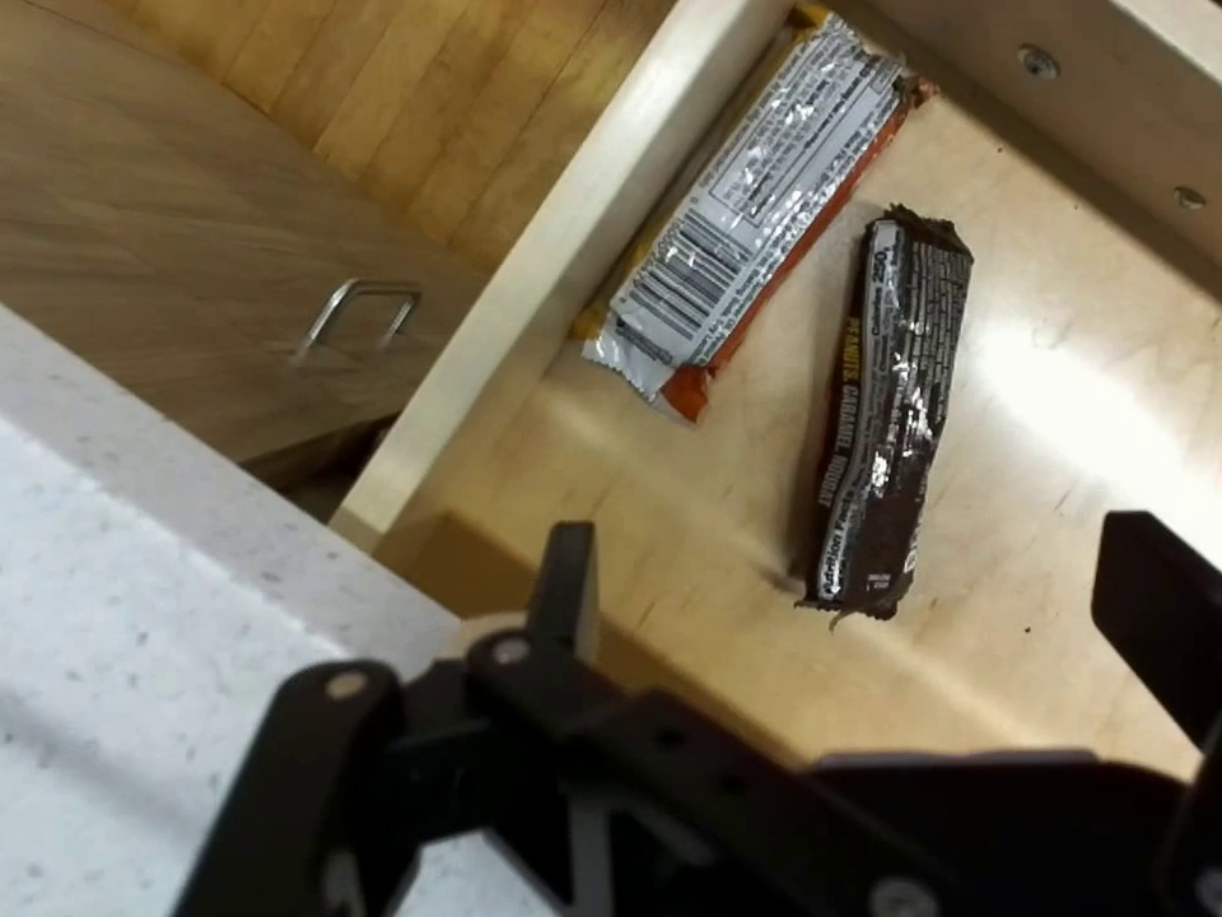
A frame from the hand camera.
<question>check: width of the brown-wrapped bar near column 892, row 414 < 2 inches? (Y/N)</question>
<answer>Y</answer>
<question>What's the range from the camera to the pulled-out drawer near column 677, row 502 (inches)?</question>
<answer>12.1</answer>
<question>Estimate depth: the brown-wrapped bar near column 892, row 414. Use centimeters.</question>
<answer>27.1</answer>
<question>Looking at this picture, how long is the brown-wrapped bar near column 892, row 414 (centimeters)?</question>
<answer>12.0</answer>
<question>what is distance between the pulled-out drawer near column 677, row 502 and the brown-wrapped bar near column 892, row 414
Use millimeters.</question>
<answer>78</answer>
